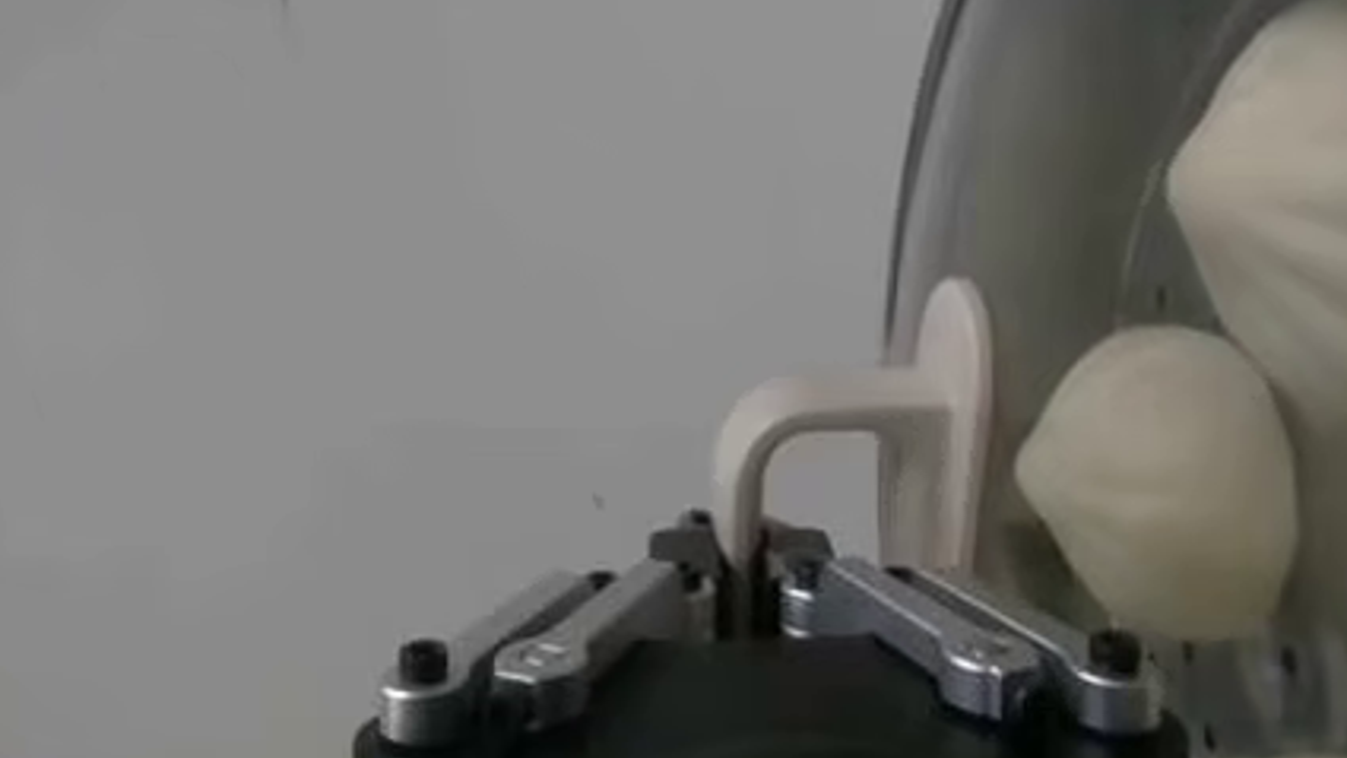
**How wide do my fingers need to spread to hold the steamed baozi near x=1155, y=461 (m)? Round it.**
That'd be about 0.06 m.

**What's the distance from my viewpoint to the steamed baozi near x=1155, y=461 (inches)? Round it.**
It's 10 in away.

